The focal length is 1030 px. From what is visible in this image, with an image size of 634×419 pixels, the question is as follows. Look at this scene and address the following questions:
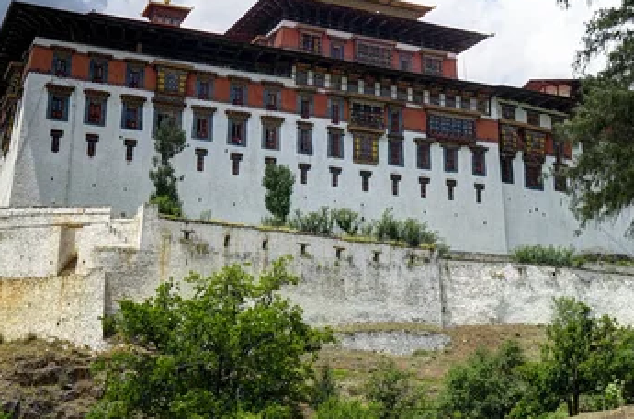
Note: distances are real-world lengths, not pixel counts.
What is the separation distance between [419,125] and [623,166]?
36.3m

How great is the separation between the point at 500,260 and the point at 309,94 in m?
15.4

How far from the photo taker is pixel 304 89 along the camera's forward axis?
6091 centimetres

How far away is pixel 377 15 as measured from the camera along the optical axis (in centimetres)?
6630

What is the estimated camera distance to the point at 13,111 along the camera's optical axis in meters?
58.2

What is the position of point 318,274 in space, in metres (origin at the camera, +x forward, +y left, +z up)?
(50.56, -0.11, -3.18)

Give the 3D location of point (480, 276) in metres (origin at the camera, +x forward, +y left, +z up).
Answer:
(53.94, -8.63, -3.54)

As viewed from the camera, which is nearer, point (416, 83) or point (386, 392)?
point (386, 392)

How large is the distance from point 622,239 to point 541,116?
32.2 ft

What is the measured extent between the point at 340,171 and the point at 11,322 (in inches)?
879

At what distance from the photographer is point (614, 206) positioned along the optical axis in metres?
28.0

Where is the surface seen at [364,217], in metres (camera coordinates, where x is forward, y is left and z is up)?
(60.04, -2.80, -0.48)

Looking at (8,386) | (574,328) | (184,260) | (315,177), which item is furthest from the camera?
(315,177)

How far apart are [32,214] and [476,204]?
2739 cm

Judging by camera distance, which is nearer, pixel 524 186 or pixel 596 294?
pixel 596 294

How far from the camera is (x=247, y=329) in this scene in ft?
71.3

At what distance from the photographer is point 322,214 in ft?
186

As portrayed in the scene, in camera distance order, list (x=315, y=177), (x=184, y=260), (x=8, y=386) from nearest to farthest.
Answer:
(x=8, y=386), (x=184, y=260), (x=315, y=177)

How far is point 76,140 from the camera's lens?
182 ft

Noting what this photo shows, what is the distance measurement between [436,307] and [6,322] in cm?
2069

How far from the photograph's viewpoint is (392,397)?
106 feet

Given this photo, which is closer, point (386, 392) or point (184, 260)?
point (386, 392)

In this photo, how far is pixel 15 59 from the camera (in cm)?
5938
